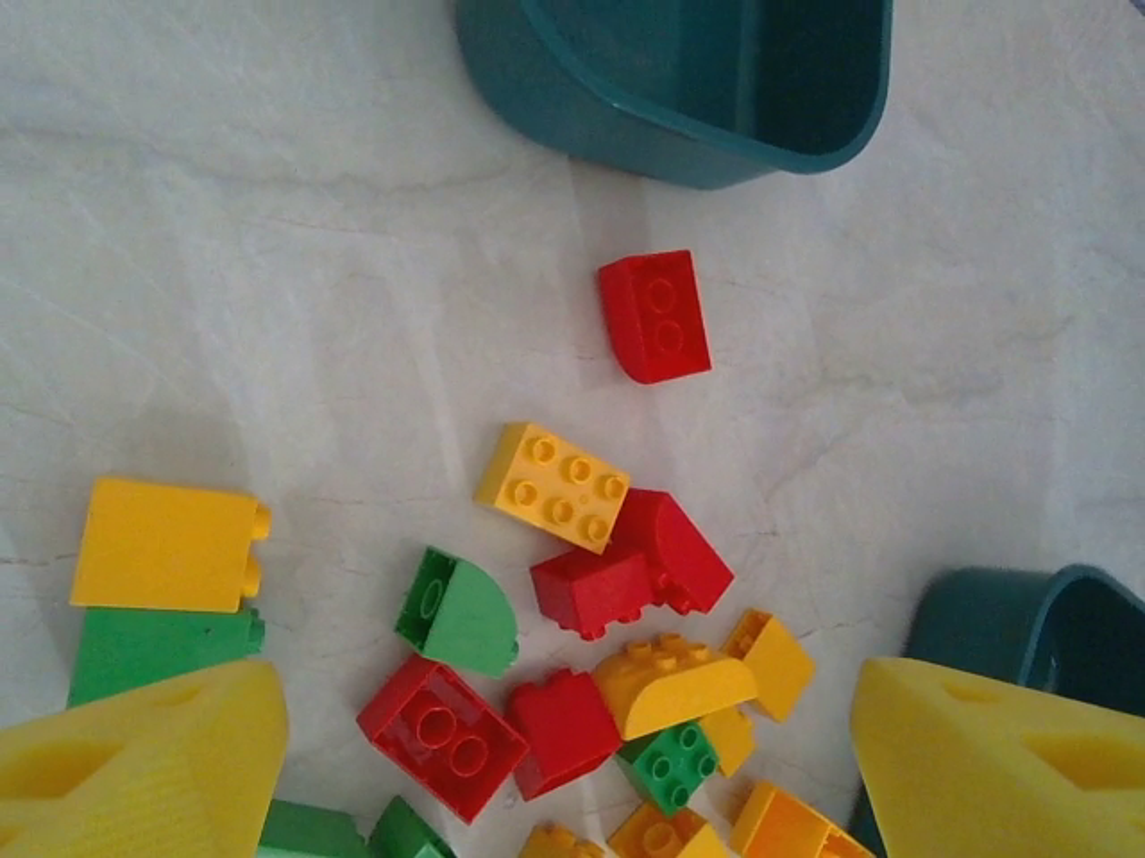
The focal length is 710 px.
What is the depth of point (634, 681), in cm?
25.7
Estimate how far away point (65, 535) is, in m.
0.19
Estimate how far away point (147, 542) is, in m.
0.18
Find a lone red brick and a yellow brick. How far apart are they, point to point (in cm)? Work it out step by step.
Lone red brick: pixel (653, 317), depth ~ 26.5 cm
Yellow brick: pixel (553, 487), depth ~ 24.7 cm
Difference in the image plane ~ 7.3 cm
Depth difference = 26.5 - 24.7 = 1.8 cm
Straight-line distance = sqrt(difference in the image plane**2 + depth difference**2) = sqrt(7.3**2 + 1.8**2) = 7.5 cm
